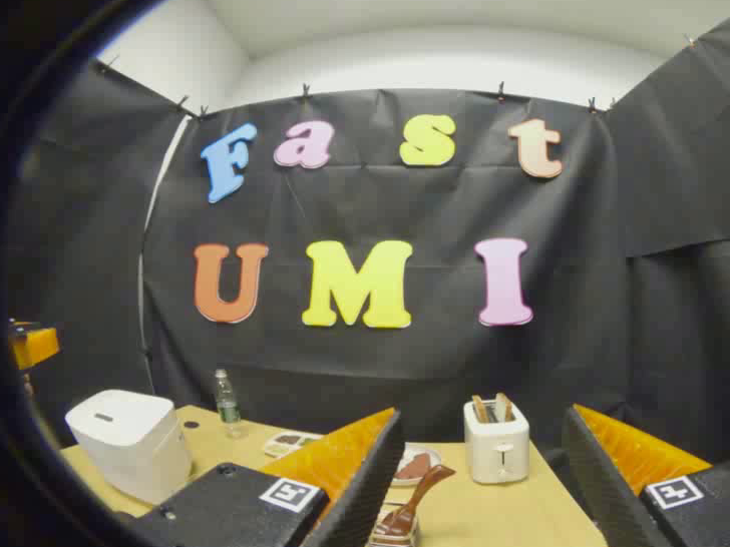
### which of the spot at (558, 253) and the spot at (255, 113) does the camera see from farther away
The spot at (255, 113).

### Let me check the distance from the spot at (255, 113) to the spot at (431, 198). No need to be exact.
~98 cm.

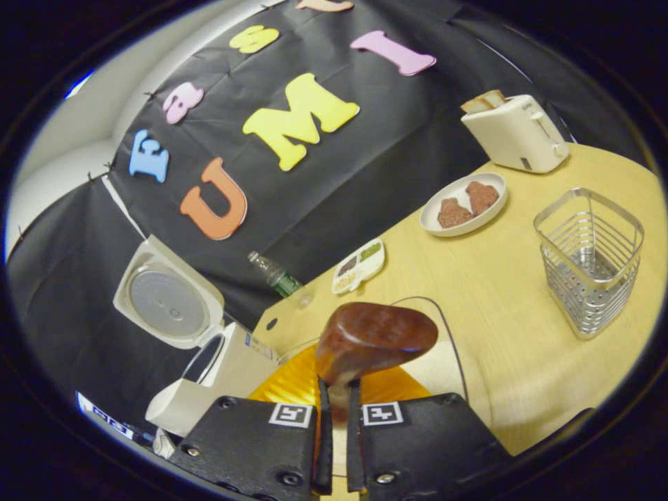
### which of the spot at (161, 187) and the spot at (435, 300) does the camera see from farther away
The spot at (161, 187).

### Let me check the distance from the spot at (265, 177) to the spot at (328, 88). No need to be exact.
~45 cm.

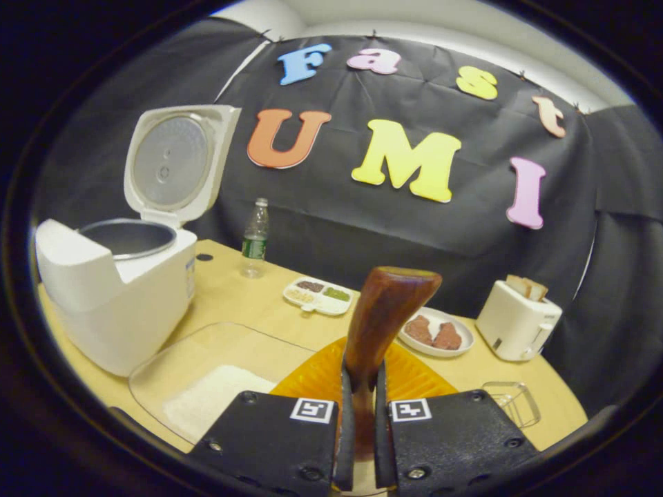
### which of the spot at (184, 338) and the spot at (388, 163) does the camera see from farther away
The spot at (388, 163).

### Let me check the distance from the spot at (184, 338) to the spot at (388, 163). No need to be exact.
~82 cm.

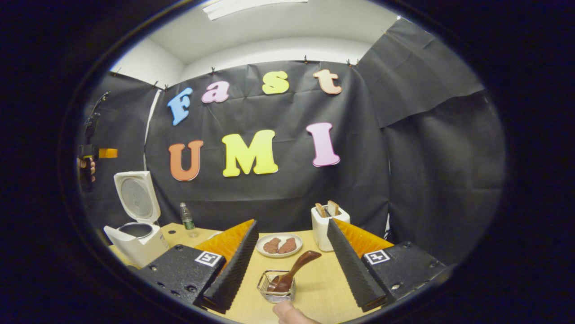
### which of the spot at (349, 257) and the spot at (300, 253) does the camera see from farther away
The spot at (300, 253).

### Let me check the distance from the spot at (260, 171) to the spot at (349, 257). No need to be exact.
~85 cm.

